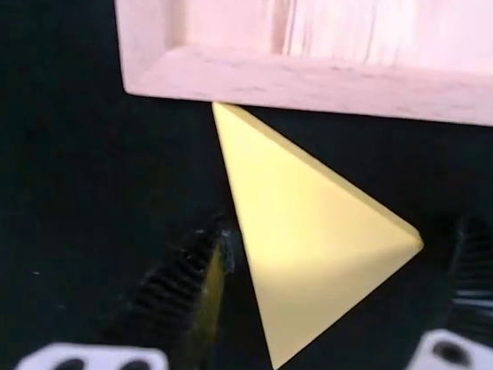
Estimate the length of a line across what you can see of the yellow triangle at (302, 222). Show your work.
Real size ≈ 4.0 cm
Edge pixels: (242, 236), (380, 204)
Apparent size = √((380 − 242)² + (236 − 204)²) = 142 px
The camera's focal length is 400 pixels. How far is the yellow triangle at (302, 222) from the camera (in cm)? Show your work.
Distance from the camera = focal length × real size ÷ apparent size = 400 × 4.0 ÷ 142 = 11.3 cm
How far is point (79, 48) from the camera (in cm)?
9.8
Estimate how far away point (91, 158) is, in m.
0.111
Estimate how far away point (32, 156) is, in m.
0.110
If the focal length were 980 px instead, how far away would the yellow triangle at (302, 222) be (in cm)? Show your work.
Distance from the camera = focal length × real size ÷ apparent size = 980 × 4.0 ÷ 142 = 27.6 cm
